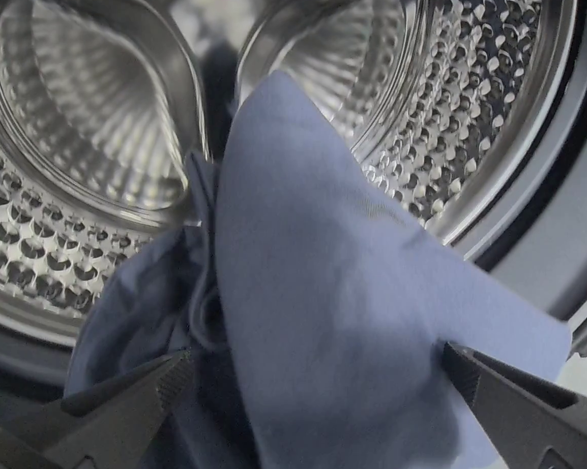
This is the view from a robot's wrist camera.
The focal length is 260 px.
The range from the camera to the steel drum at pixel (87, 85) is 19.4cm.
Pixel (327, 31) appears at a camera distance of 23.0cm.
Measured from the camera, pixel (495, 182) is 12.4cm away.
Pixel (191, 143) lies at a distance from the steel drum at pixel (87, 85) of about 12.1cm.
